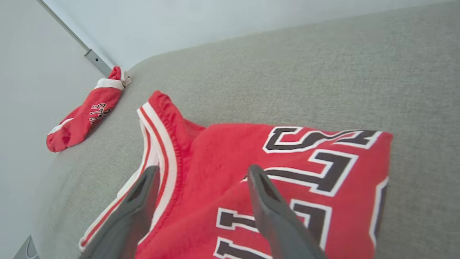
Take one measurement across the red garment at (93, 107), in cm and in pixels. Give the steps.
Real size ≈ 23.8 cm
Endpoints: (51, 151), (124, 75)
Size in pixels = √((124 − 51)² + (151 − 75)²) = 105 px
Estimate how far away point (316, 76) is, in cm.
20.9
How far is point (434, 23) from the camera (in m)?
0.18
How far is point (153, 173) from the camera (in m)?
0.10
